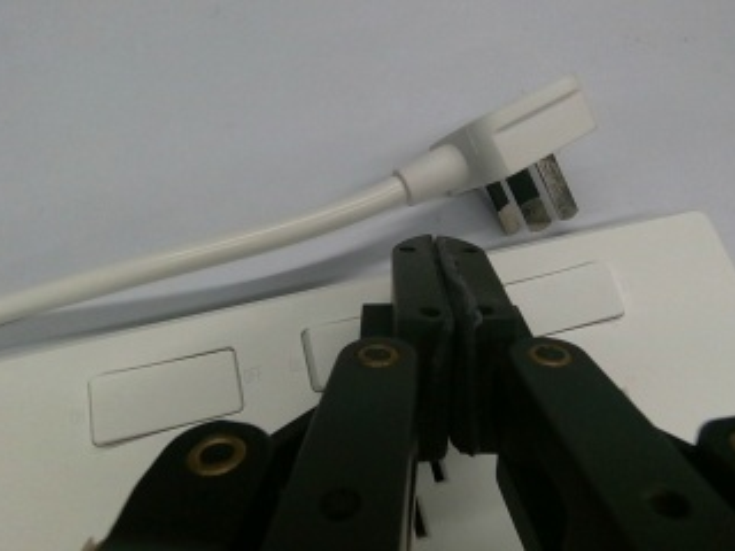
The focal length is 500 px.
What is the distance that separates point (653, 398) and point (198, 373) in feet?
0.323

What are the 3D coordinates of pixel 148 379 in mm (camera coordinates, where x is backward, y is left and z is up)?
(-106, 45, -22)

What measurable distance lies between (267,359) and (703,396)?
97mm

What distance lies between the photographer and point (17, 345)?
13.4 cm

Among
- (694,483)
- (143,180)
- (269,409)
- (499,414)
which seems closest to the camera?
(694,483)

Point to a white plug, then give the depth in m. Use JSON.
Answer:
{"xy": [522, 143], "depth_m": 0.119}

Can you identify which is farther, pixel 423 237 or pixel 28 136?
pixel 28 136

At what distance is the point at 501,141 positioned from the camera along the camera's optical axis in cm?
11.8

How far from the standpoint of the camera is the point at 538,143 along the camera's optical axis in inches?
4.74

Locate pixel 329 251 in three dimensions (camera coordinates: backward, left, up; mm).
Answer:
(-144, 11, 7)

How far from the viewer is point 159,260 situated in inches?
4.84

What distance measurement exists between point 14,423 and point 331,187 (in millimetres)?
95

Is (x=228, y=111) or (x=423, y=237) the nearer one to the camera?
(x=423, y=237)

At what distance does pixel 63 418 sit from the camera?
0.103m

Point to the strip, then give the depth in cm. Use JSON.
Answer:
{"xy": [660, 311], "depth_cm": 11.3}

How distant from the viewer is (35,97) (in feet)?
0.524

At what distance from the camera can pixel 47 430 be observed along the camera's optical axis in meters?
0.103

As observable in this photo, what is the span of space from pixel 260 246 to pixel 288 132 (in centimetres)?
5.0

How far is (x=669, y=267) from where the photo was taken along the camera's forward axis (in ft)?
0.384
